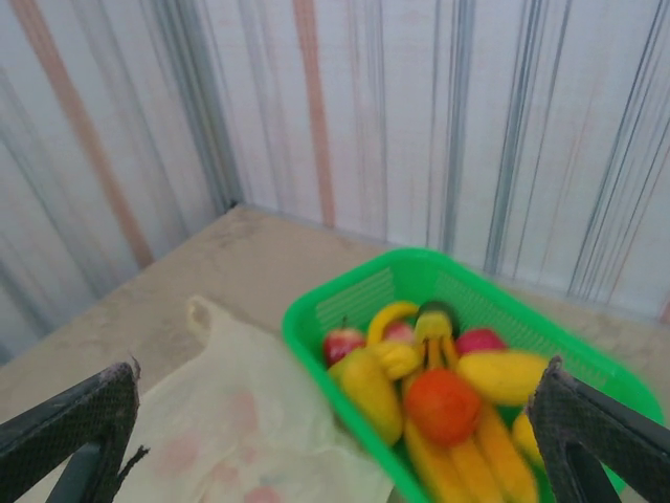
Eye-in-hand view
Operator: Along the viewing direction, how far away is the fruits at pixel x=440, y=398? Reply in plain English.
Robot: The fruits at pixel x=440, y=398 sits about 42.1 cm away.
Operator: What's the depth of the bag at pixel x=230, y=420 in this frame? Reply in plain English.
Robot: Depth: 53.4 cm.
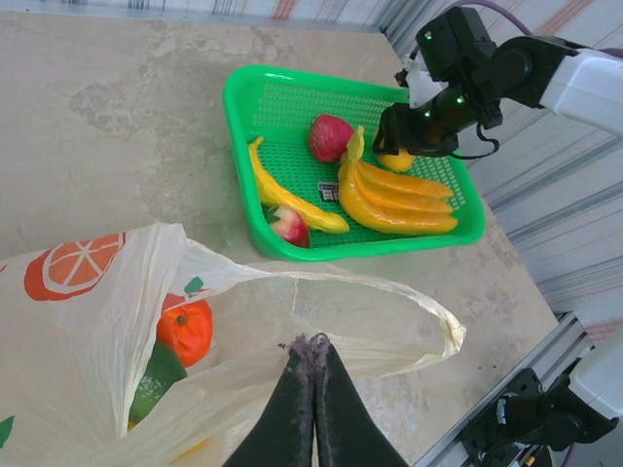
Operator: Along the viewing direction, how far away is the green fruit at pixel x=154, y=381? Reply in plain English.
Robot: The green fruit at pixel x=154, y=381 sits about 29.1 cm away.
Operator: What's the depth of the spot at pixel x=393, y=28 in this frame? Reply in plain English.
Robot: Depth: 87.2 cm.
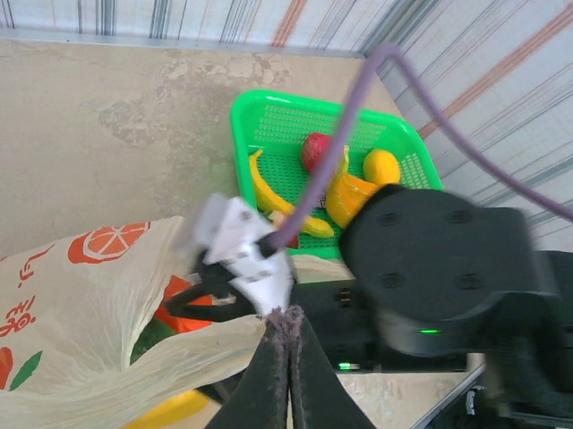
Operator: Along the viewing direction, how far away is the spot at pixel x=18, y=164? Reply in plain English.
Robot: The spot at pixel x=18, y=164 sits about 41.5 cm away.
Operator: What's the depth of the spot at pixel x=41, y=155 in this frame? Reply in plain English.
Robot: Depth: 43.2 cm.
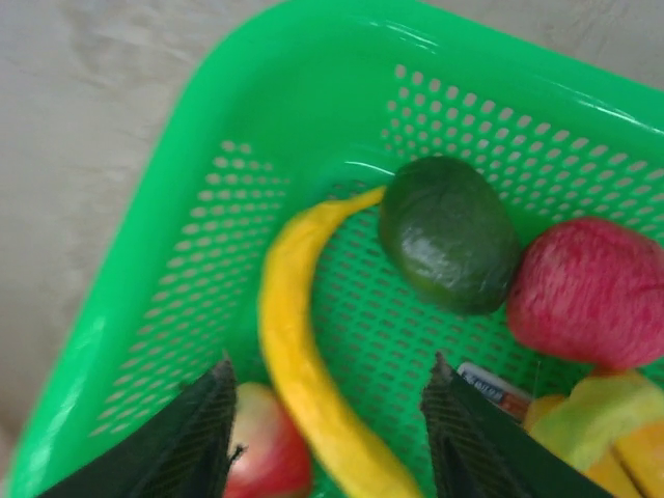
Operator: Along the viewing direction, how far away is the green fruit at pixel x=448, y=232? Reply in plain English.
Robot: The green fruit at pixel x=448, y=232 sits about 17.5 cm away.
Operator: What's the depth of the spot at pixel x=615, y=412 in this frame? Reply in plain English.
Robot: Depth: 14.8 cm.
